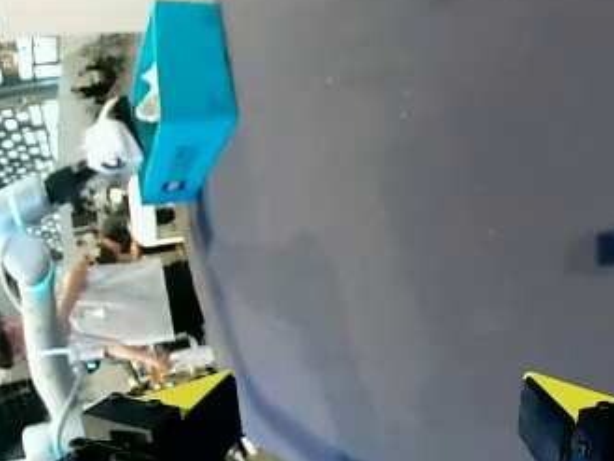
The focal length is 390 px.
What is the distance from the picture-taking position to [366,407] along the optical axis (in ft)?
1.519

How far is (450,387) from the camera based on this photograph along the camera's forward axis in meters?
0.335

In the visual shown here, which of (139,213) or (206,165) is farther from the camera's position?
(139,213)

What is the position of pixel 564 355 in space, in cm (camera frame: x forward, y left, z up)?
(23.1, -18.5, -9.3)

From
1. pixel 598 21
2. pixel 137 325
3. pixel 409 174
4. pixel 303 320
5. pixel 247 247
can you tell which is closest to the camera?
pixel 598 21

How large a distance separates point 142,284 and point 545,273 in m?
1.714

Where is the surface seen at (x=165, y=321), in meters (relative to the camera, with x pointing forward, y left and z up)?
(1.691, 0.663, -0.408)

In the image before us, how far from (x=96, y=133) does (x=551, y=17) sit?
0.701 metres

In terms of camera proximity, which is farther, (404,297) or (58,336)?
(58,336)

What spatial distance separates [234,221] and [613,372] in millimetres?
651

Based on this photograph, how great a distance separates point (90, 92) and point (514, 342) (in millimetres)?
8508

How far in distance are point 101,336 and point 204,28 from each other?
1430 mm

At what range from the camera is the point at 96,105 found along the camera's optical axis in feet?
22.666

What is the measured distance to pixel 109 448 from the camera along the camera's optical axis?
6.9 cm

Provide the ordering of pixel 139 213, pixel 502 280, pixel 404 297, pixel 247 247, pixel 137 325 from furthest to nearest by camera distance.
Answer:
pixel 139 213, pixel 137 325, pixel 247 247, pixel 404 297, pixel 502 280

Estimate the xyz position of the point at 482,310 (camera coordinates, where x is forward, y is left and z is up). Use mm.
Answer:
(295, -143, -67)

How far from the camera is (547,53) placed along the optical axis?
0.211m

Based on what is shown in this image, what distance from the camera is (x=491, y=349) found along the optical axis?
0.950 feet

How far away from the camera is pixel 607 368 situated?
0.201 meters

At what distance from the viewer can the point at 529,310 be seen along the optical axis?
0.256 meters

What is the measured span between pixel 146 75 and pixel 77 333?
1237 millimetres

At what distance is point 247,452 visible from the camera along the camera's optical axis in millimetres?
4078

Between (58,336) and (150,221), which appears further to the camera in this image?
(150,221)
